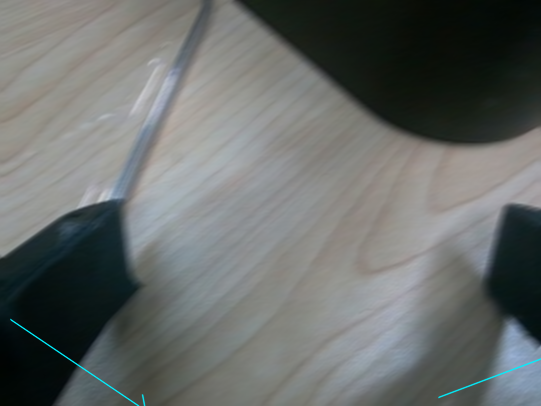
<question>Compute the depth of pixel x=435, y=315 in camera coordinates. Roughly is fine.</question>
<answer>It's about 91 millimetres away.</answer>
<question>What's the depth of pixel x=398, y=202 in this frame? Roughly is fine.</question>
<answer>The depth is 104 millimetres.</answer>
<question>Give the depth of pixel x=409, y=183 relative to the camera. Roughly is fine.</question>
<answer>That's 107 millimetres.</answer>
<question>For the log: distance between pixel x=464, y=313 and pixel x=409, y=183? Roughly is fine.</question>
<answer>Best guess: 38 millimetres.</answer>
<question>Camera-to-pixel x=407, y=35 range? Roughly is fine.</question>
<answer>Its depth is about 89 millimetres.</answer>
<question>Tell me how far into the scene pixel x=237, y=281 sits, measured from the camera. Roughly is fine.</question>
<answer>Its depth is about 95 millimetres.</answer>
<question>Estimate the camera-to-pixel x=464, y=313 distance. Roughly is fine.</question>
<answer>Looks like 91 millimetres.</answer>
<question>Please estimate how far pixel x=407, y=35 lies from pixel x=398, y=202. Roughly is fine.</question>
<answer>Looks like 44 millimetres.</answer>
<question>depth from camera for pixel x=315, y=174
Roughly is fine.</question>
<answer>Maybe 108 millimetres.</answer>
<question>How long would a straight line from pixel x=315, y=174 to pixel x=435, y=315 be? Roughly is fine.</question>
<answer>Close to 49 millimetres.</answer>
